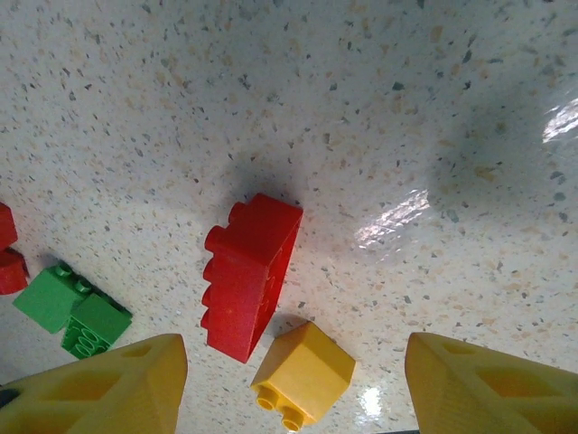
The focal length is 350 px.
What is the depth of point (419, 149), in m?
0.102
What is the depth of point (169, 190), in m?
0.151
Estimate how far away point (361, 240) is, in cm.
12.8
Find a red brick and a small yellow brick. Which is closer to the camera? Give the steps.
Red brick: pixel (249, 280), depth ≈ 11.5 cm
Small yellow brick: pixel (303, 374), depth ≈ 15.8 cm
Comparison: 11.5 < 15.8
Closer: red brick
